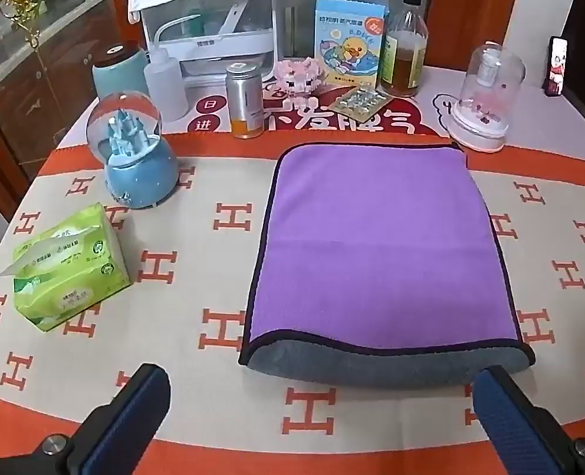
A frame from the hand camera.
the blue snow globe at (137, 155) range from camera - 415 mm
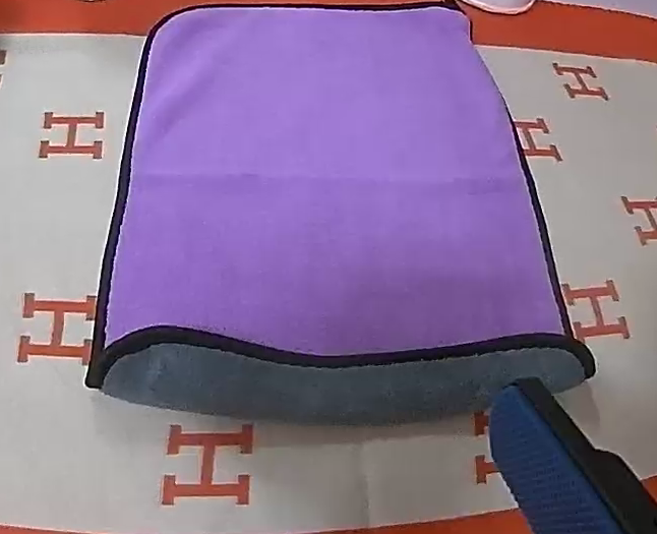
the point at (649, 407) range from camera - 377 mm
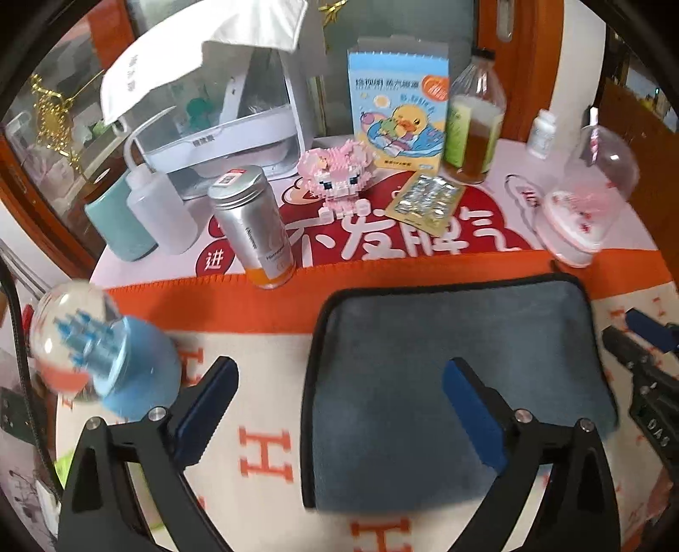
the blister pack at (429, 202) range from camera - 295 mm
